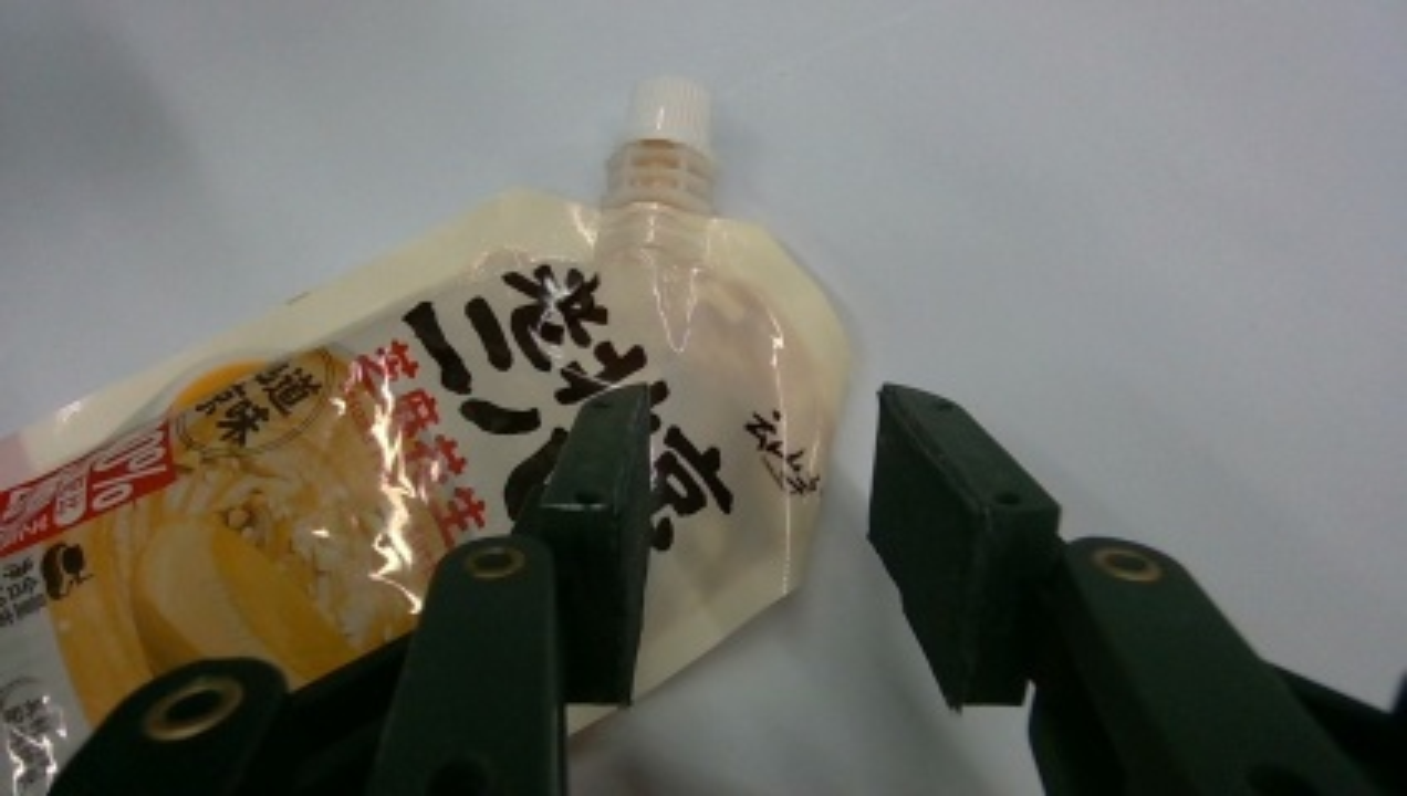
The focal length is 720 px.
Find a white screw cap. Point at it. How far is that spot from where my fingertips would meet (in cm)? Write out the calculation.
Where the fingertips would meet: pixel (758, 452), depth ≈ 11.2 cm
White screw cap: pixel (671, 97), depth ≈ 13.9 cm
Ahead = object depth − fingertip depth = 13.9 − 11.2 = 2.7 cm
Right of the fingertips ≈ -1.5 cm
Down from the fingertips ≈ -6.7 cm
Straight-line distance = √(ahead² + right² + down²) = √(2.7² + (-1.5)² + (-6.7)²) = 7.4 cm
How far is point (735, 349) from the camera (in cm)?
12.6
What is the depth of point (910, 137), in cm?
15.6
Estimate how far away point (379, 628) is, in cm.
10.1
